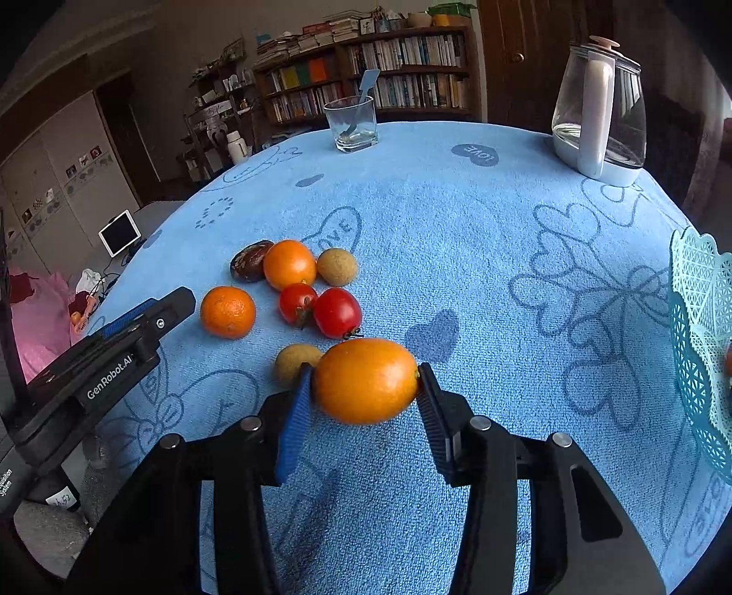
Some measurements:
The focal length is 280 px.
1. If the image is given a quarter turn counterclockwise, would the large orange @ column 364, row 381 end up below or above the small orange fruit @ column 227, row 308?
above
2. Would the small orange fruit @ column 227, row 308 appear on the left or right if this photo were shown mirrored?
right
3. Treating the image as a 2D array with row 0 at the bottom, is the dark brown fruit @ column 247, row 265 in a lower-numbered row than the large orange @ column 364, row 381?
no
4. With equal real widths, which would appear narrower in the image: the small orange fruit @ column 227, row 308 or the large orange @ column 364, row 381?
the small orange fruit
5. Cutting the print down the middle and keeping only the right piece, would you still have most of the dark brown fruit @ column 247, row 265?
no
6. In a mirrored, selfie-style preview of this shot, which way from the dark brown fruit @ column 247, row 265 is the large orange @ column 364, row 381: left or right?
left
